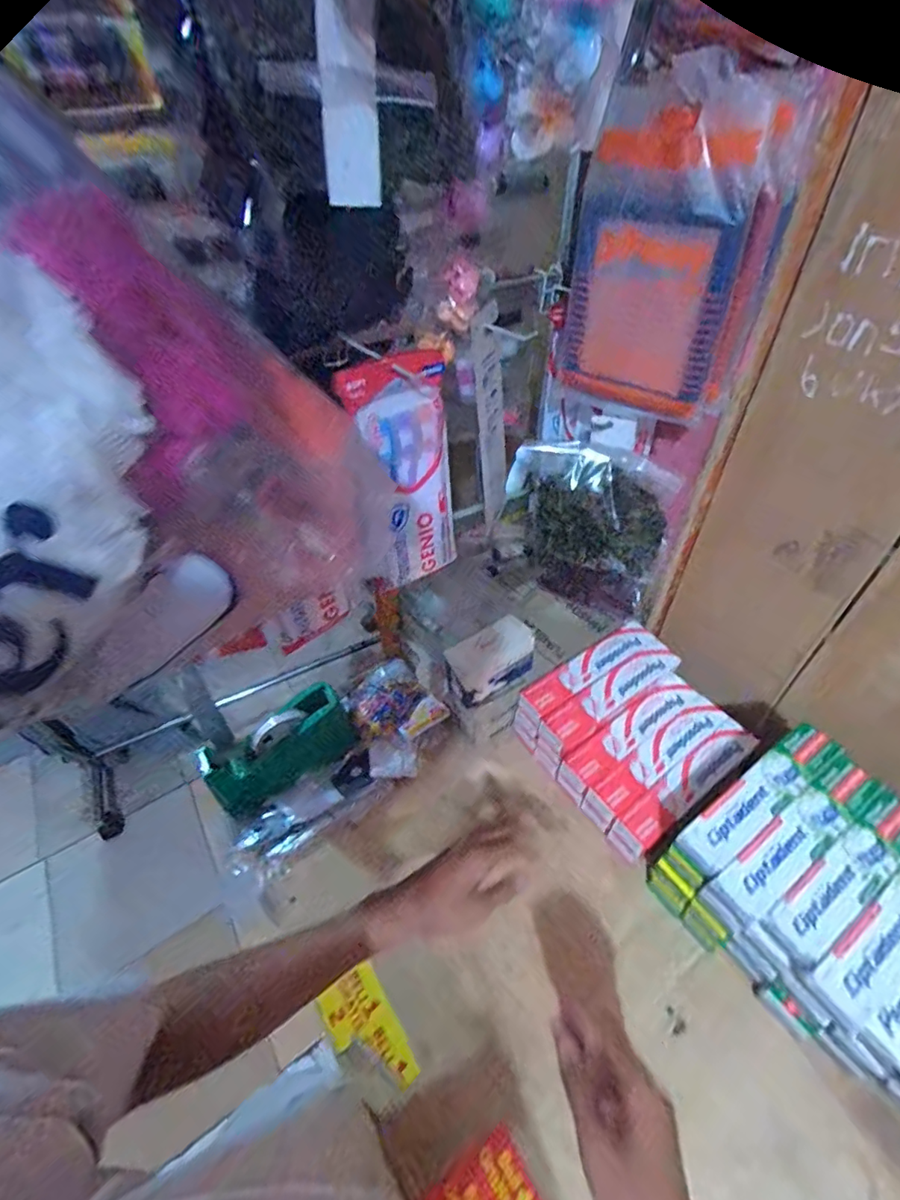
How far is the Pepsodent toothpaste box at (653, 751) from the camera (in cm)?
68.1
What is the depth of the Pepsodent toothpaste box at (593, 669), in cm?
73.0
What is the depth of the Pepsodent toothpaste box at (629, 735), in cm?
70.1
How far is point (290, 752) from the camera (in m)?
0.66
